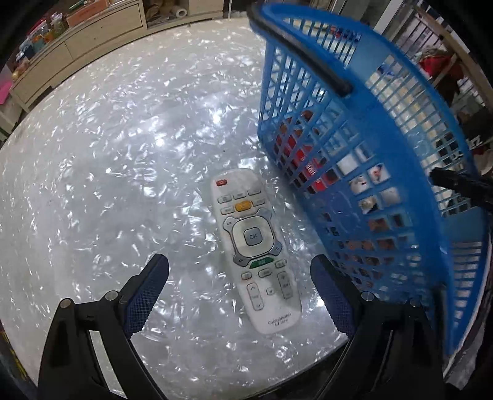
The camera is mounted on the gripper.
Question: How much is the width of the white remote control? Roughly is fine. Tell me briefly.
Answer: To grasp the white remote control, the gripper must open about 5 centimeters.

Question: Looking at this photo, what's the depth of the white remote control? Roughly is fine. Tell me briefly.
Answer: From where the picture was taken, the white remote control is about 15 centimeters away.

